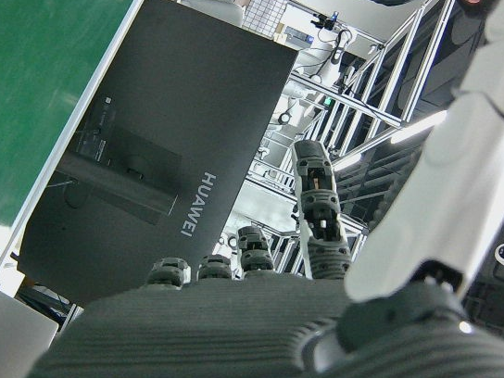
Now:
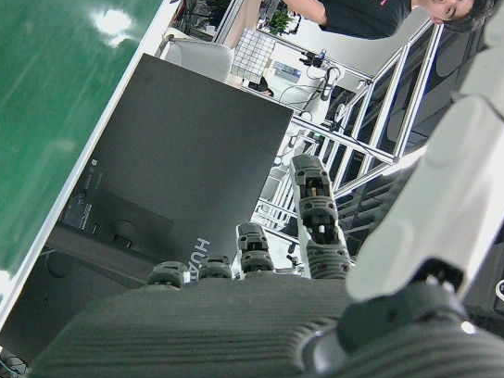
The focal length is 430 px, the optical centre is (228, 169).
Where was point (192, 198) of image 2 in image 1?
[199, 135]
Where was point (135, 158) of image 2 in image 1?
[146, 96]
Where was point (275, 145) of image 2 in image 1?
[279, 85]
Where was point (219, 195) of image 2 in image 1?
[225, 132]
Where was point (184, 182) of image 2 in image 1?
[193, 119]
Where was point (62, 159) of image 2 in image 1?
[87, 55]
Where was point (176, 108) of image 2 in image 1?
[186, 48]
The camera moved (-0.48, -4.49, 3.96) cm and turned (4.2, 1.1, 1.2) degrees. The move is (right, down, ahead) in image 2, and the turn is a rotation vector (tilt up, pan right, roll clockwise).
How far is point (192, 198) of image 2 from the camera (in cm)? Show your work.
In image 1: (199, 135)
Lens distortion: small
Corrected for the turn = (199, 135) rotated by (-4.2, -1.1, -1.2) degrees = (190, 167)
Shift in y = 167 - 198 = -31 px
Pixels from centre = 167 - 169 = -2 px
Depth = (focal length * move down - pixels from centre * move ahead) / shift = (430 * (-4.49) - (-2) * 3.96) / (-31) = (-1930.7 - (-7.92)) / (-31) = -1922.78 / (-31) = 62.0 cm
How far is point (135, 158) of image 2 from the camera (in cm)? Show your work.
In image 1: (146, 96)
Lens distortion: small
Corrected for the turn = (146, 96) rotated by (-4.2, -1.1, -1.2) degrees = (137, 130)
Shift in y = 130 - 158 = -28 px
Pixels from centre = 130 - 169 = -39 px
Depth = (focal length * move down - pixels from centre * move ahead) / shift = (430 * (-4.49) - (-39) * 3.96) / (-28) = (-1930.7 - (-154.44)) / (-28) = -1776.26 / (-28) = 63.4 cm
